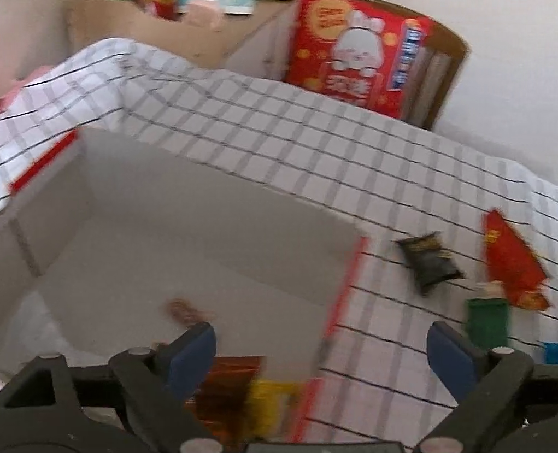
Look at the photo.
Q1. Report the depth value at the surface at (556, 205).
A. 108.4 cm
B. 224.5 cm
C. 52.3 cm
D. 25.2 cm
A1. C

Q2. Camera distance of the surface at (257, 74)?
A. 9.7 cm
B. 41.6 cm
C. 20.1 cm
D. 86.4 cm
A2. D

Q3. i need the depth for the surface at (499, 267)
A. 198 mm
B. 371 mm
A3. B

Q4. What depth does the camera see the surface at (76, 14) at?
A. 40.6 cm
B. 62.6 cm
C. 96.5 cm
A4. B

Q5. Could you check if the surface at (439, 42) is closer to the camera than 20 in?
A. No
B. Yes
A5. A

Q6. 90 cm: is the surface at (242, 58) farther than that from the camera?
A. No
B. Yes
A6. A

